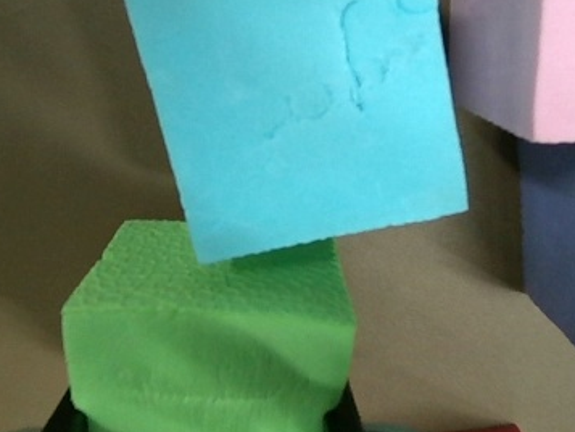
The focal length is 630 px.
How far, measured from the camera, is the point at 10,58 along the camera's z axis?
17.1 cm

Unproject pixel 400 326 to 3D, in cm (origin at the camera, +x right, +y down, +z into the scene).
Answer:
(3.5, 3.5, 20.4)

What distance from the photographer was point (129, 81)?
0.574 feet

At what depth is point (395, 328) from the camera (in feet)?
0.67

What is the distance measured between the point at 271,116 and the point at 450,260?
10.2cm

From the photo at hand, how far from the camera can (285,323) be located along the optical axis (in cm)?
12.3

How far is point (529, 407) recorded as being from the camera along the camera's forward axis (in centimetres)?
21.6

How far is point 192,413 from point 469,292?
0.11 metres

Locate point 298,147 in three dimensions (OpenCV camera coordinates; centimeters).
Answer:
(0.2, -1.3, 12.0)

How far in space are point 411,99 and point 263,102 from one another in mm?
29

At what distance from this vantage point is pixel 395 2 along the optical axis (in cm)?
11.4

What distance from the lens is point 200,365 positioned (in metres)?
0.13

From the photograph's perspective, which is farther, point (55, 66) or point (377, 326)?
point (377, 326)

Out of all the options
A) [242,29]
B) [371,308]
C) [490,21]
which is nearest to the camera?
[242,29]

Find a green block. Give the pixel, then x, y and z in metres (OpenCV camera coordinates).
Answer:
[210, 376], at (-0.016, 0.032, 0.127)

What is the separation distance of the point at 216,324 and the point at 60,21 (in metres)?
0.10

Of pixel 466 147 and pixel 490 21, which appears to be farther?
pixel 466 147

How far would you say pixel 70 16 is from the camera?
168 millimetres
